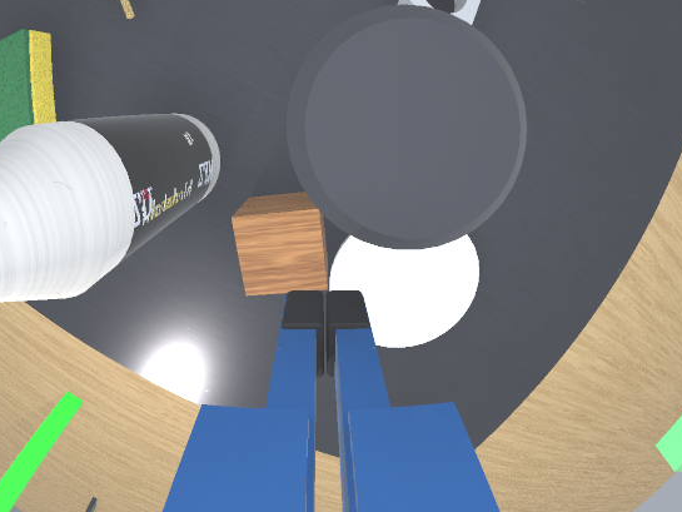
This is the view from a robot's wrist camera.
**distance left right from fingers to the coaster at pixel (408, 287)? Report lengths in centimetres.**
Just about 5.4 cm to the right.

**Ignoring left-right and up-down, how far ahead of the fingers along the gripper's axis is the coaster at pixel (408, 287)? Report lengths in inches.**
Close to 4.2 in.

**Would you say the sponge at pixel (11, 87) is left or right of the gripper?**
My answer: left.

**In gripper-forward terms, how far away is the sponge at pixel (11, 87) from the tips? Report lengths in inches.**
About 3.2 in, forward only.

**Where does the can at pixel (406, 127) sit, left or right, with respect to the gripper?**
Looks like right.

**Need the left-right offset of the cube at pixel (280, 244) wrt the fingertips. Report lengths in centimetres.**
Best guess: 2.0 cm to the left.

